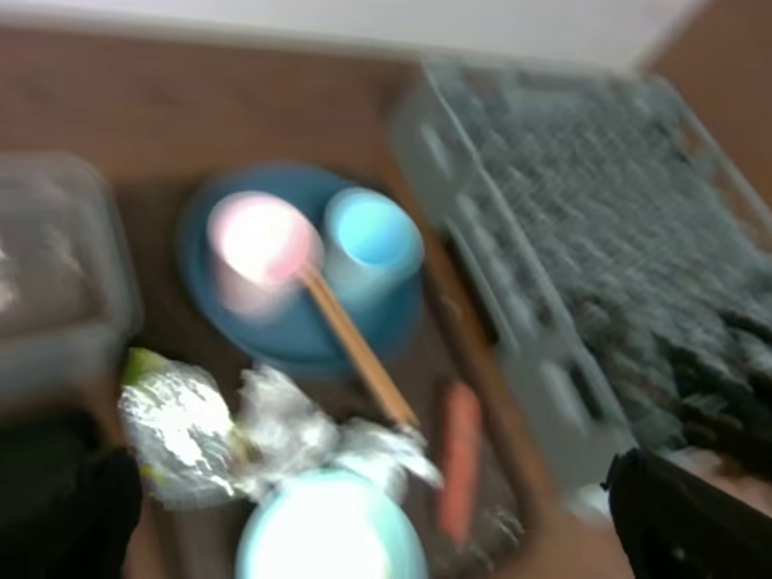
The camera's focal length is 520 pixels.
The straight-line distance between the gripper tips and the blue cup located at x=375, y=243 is 37 centimeters.
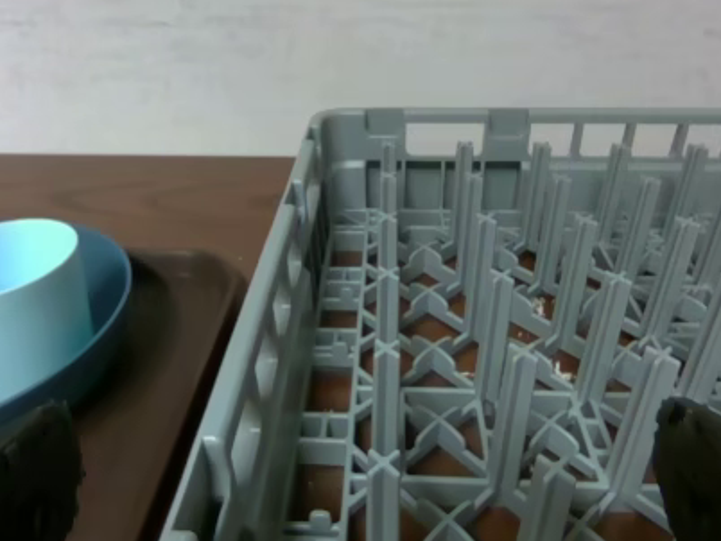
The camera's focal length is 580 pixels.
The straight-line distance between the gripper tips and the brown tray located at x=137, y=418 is 26 centimeters.
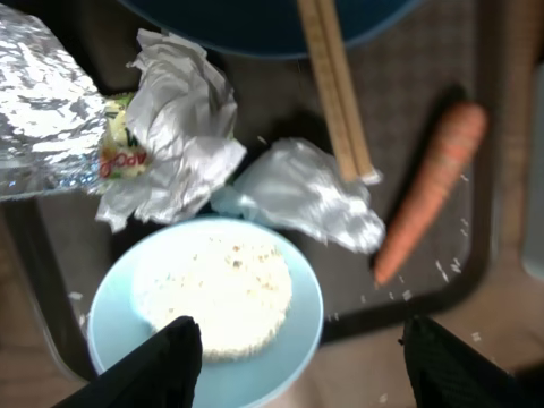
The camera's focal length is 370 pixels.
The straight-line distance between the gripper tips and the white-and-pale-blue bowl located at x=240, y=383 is 16 centimeters.
